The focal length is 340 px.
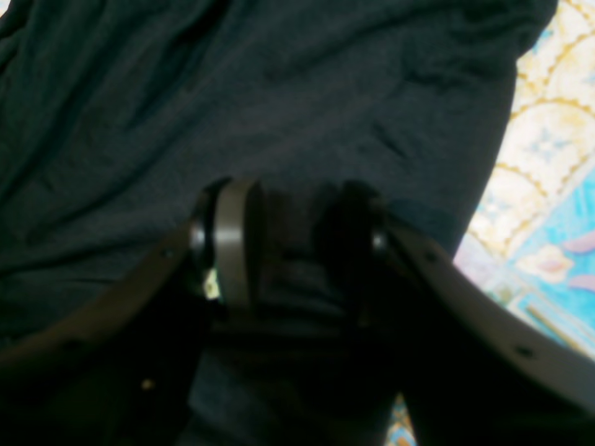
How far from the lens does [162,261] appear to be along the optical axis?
0.082 metres

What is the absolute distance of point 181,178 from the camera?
0.537ft

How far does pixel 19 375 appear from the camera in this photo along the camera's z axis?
0.155 feet

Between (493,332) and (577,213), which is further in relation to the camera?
(577,213)

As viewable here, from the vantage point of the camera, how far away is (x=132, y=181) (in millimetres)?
177

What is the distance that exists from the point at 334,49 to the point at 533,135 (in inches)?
3.22

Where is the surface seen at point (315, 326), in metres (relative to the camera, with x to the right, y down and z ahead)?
(0.007, 0.040, 0.133)

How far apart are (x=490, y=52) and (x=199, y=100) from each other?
0.122 metres

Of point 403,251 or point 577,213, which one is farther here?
point 577,213

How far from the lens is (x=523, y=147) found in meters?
0.127

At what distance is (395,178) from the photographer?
125 millimetres

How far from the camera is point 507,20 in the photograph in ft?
0.413

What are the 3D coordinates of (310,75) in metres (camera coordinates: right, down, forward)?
(0.006, -0.062, 0.142)

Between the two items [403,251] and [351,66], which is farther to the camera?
[351,66]

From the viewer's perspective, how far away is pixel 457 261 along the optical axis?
0.126m

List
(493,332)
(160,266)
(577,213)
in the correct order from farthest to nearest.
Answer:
1. (577,213)
2. (160,266)
3. (493,332)

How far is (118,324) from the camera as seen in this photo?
0.061 meters

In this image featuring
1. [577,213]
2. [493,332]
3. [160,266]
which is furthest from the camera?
[577,213]

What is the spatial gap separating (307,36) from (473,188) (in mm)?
88

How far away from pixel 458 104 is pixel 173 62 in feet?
0.440

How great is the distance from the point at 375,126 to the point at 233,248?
0.075 metres

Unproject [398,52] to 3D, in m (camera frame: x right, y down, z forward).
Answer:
(0.038, -0.064, 0.128)

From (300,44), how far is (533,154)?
99 millimetres
